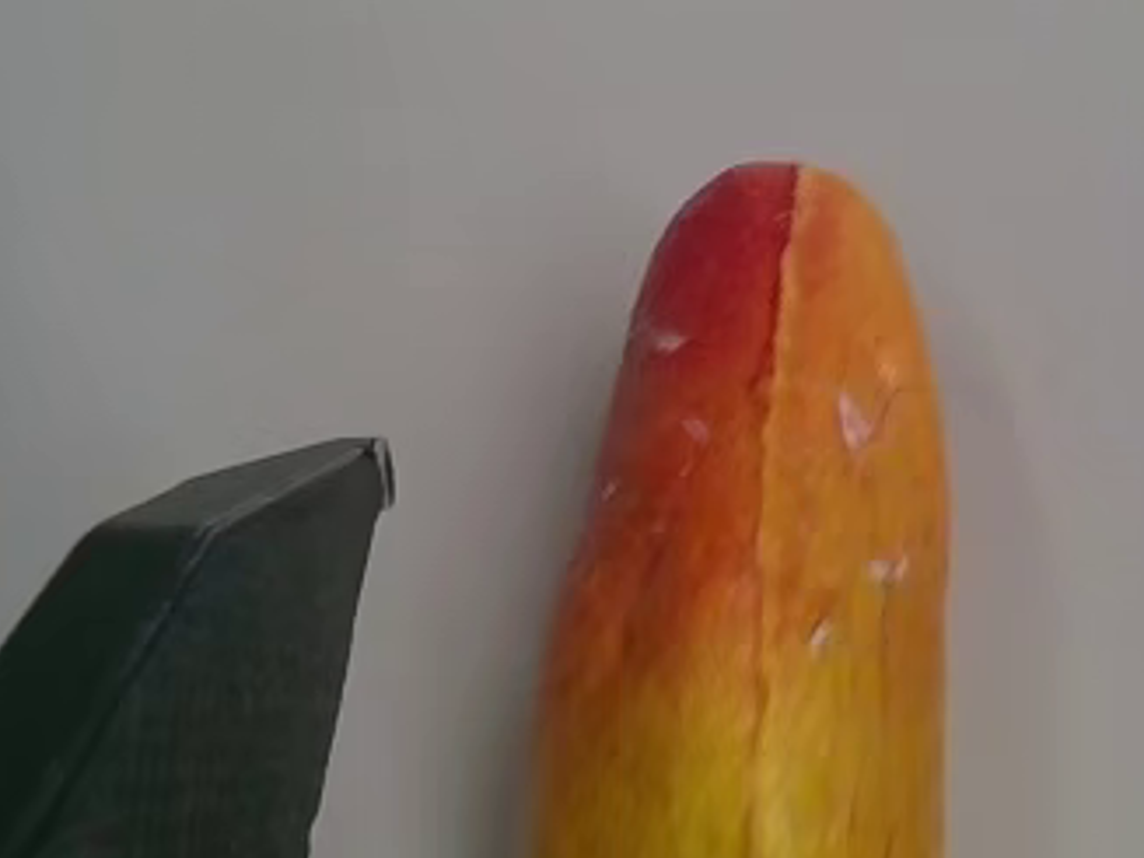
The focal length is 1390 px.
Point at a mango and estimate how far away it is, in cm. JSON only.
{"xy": [732, 681], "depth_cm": 13.1}
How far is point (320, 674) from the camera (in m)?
0.089
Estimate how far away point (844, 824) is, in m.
0.130
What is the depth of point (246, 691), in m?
0.076
